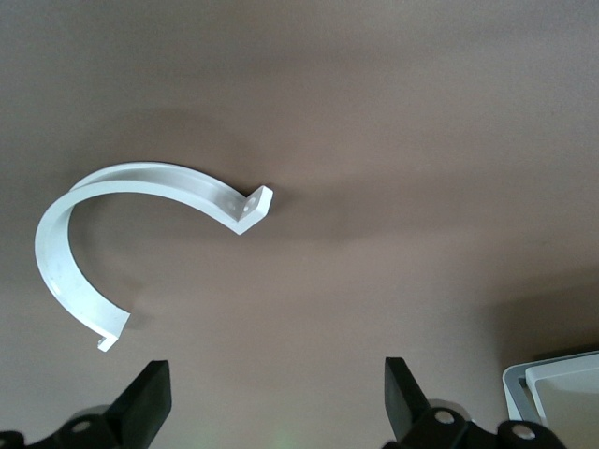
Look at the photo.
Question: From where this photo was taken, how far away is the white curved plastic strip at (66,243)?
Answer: about 10.0in

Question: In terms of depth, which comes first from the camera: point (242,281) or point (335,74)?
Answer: point (335,74)

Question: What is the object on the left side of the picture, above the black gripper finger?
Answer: A white C-shaped strip

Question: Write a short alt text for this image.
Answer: A robot gripper's view of a plain surface with a white curved part and the corner of a container.

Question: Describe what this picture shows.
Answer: A white curved piece lies on a plain greyish-brown surface, with black gripper fingers along the bottom edge and part of a pale container in the lower right corner.

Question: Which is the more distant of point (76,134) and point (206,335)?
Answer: point (206,335)

